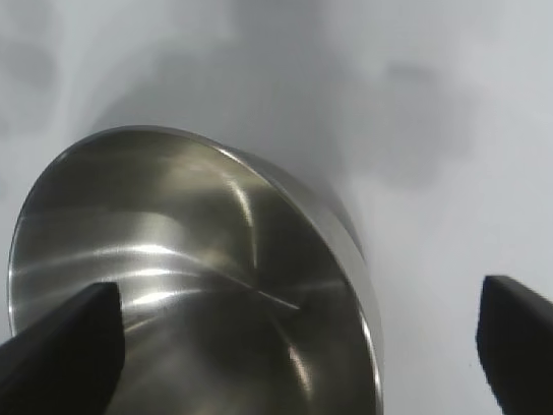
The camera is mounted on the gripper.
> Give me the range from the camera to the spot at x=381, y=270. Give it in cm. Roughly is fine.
27
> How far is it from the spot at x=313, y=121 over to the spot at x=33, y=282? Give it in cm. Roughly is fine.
16
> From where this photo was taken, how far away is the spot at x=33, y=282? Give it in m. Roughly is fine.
0.26
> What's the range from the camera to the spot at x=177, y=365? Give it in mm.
304
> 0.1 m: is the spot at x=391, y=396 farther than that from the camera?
yes
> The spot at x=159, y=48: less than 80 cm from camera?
yes
